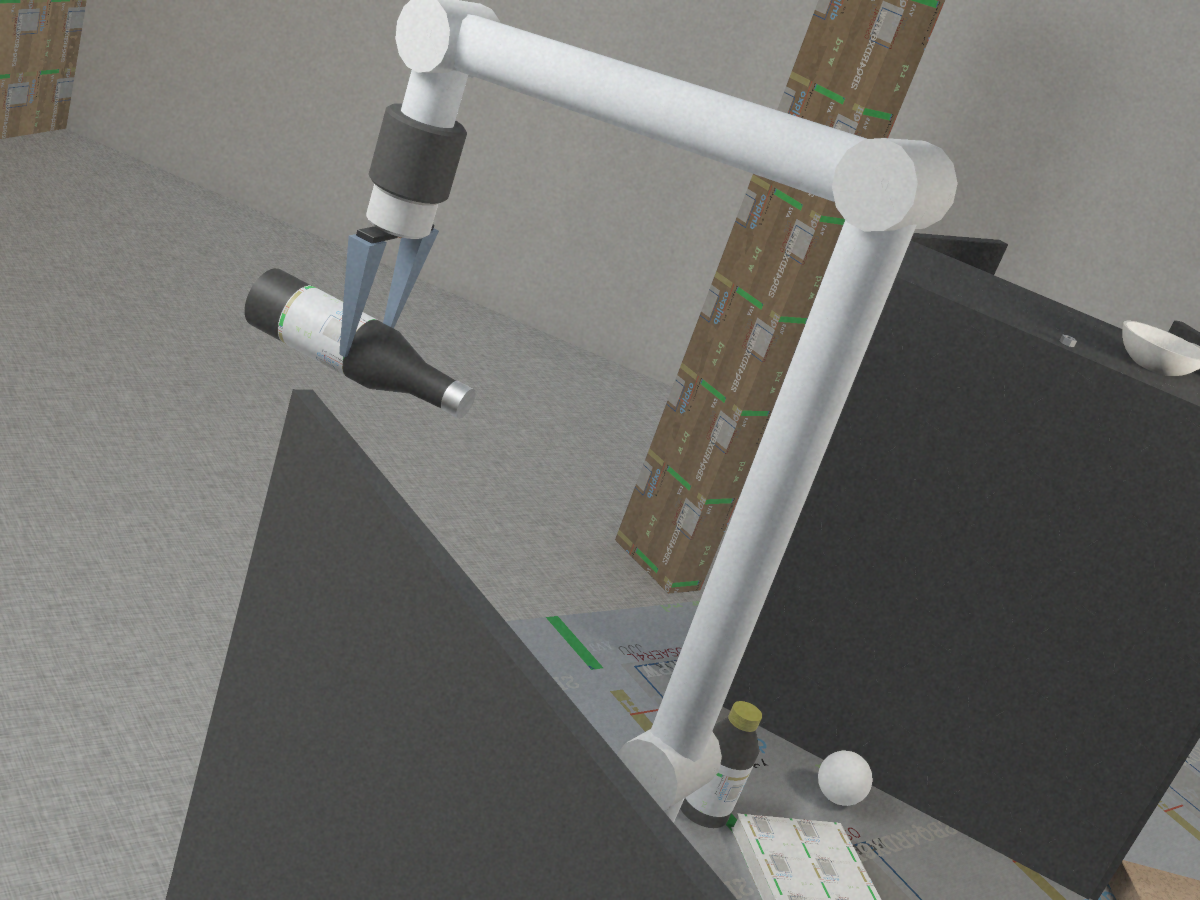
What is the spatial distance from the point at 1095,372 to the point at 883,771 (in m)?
0.496

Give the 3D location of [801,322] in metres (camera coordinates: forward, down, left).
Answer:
(3.009, -0.283, -0.448)

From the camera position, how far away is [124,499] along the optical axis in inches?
113.11

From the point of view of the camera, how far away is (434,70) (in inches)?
43.68

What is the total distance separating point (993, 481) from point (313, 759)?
706 mm

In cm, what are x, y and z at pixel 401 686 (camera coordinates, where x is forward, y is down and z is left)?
(108.9, 19.0, 16.0)

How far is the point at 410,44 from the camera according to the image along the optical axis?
111.6 cm

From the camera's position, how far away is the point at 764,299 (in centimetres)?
299.7

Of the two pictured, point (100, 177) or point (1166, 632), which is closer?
point (1166, 632)

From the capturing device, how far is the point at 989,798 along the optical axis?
1444 mm

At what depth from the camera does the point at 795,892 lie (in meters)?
1.263

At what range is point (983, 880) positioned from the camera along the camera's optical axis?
55.27 inches

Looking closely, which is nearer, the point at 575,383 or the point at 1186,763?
the point at 1186,763

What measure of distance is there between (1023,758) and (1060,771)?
0.038 metres

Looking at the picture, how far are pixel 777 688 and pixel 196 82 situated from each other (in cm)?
386.0

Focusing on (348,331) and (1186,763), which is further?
(1186,763)

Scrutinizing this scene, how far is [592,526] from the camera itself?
3447mm
